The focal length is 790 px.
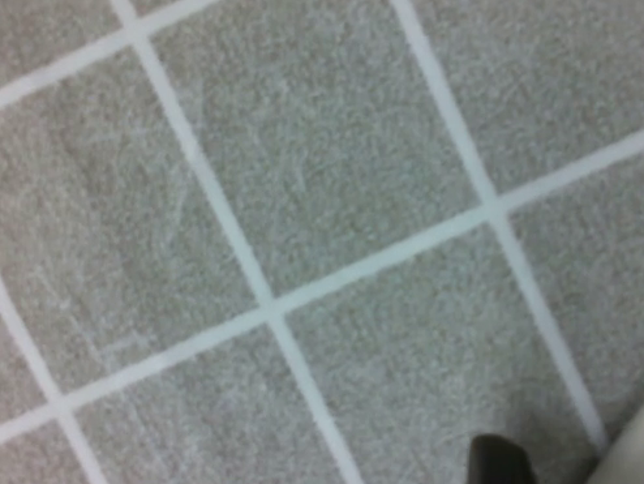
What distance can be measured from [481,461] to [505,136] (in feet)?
0.162

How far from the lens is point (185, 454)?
12.9 cm

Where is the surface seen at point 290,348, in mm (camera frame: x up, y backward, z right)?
(-17, -126, -5)

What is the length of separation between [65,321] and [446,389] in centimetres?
6.2

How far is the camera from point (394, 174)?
0.124 meters

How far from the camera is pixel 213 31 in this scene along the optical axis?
4.91 inches

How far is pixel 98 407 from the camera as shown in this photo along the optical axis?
12.9cm

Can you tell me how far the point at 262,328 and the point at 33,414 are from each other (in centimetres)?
4.1

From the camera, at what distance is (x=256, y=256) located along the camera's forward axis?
0.126 meters

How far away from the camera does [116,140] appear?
12.7 centimetres

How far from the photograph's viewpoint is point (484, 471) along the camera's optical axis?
100 millimetres

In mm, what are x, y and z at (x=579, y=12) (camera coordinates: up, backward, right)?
(34, -120, 38)

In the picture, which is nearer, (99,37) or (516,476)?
(516,476)

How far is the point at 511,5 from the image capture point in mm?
121

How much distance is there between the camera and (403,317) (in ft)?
0.409

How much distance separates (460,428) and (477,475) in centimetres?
2.5

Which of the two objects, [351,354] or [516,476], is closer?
[516,476]

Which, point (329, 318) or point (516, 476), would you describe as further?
point (329, 318)

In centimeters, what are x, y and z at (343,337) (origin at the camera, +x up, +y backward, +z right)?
(-1.5, -12.6, 0.3)

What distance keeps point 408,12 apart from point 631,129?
38 millimetres

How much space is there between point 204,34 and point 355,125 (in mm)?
27
